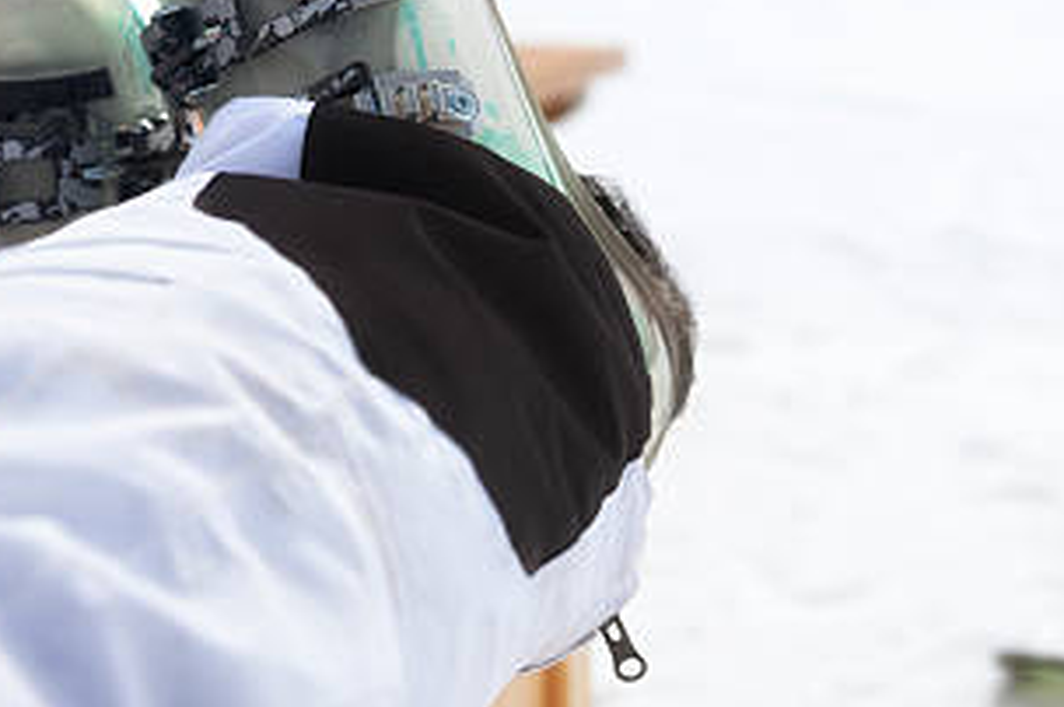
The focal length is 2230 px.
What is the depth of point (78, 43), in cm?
85.9
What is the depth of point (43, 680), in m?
0.501
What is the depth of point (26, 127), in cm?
83.3
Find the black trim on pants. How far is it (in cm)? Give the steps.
Position in the image: (467, 306)
Opposite edges: (309, 120), (617, 481)
Apparent span = √((617 - 309)² + (481 - 120)²) = 475 px
True span ≈ 13.7 cm
Depth = focal length × true span / apparent span = 2230 × 13.7 / 475 = 64.3 cm
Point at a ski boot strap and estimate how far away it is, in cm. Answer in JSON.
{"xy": [26, 152], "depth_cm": 82.8}
